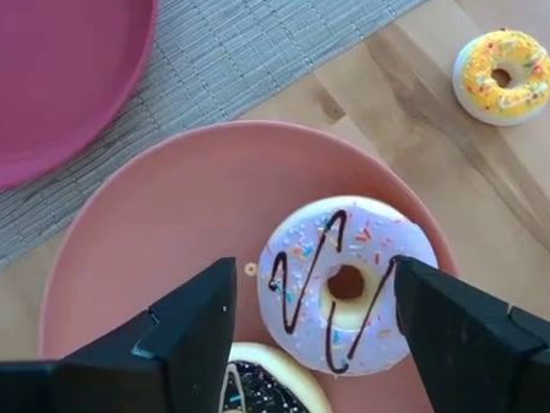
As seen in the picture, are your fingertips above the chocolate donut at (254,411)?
Yes.
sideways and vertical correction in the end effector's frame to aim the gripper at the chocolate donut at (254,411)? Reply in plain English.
Move 2.6 cm left and 8.5 cm down.
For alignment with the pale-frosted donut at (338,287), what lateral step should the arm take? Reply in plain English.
Looks like 1.2 cm right.
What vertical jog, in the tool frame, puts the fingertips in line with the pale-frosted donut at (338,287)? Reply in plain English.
4.1 cm down relative to the gripper axis.
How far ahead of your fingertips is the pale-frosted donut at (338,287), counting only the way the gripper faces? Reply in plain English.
6.5 cm more.
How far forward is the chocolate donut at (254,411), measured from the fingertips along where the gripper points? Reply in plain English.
3.5 cm in the pointing direction.
